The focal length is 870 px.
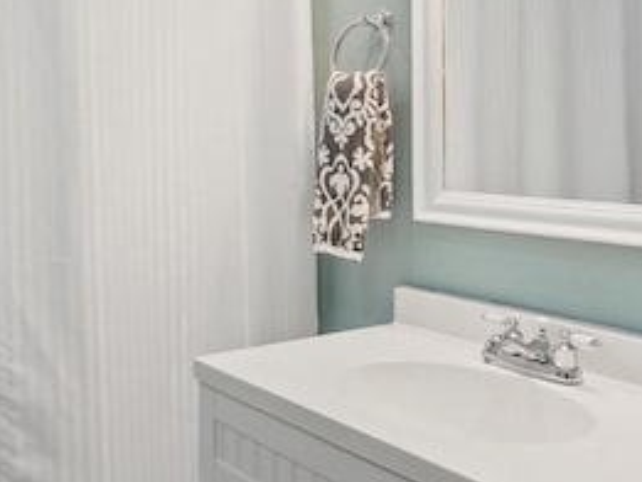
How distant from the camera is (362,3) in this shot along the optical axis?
1.80m

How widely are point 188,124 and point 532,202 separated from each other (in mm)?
701

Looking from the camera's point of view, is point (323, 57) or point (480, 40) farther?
point (323, 57)

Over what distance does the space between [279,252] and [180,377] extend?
1.10 ft

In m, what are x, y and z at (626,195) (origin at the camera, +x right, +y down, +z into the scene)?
(0.47, -0.07, 1.33)

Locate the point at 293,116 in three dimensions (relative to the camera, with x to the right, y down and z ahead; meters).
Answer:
(-0.06, -0.27, 1.87)

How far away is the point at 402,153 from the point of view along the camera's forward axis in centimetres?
173

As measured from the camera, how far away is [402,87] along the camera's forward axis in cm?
172

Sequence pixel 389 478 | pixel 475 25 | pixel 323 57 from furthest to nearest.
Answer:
pixel 323 57
pixel 475 25
pixel 389 478

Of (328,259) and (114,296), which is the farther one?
(328,259)

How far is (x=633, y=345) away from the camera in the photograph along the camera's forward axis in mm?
1303

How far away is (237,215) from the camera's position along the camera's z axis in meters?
1.82

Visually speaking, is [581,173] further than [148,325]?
No

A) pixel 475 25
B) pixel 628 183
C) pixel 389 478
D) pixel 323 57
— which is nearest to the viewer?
pixel 389 478

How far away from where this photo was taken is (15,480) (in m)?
1.57

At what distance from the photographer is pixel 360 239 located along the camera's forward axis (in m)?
1.70

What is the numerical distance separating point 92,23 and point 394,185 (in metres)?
0.66

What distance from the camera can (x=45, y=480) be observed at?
5.26 feet

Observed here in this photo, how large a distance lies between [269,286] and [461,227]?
468 mm

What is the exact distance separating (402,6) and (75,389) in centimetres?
97

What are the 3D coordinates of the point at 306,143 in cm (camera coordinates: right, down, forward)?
(-3, -21, 187)

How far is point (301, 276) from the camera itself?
1907 mm

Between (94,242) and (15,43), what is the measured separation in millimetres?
385
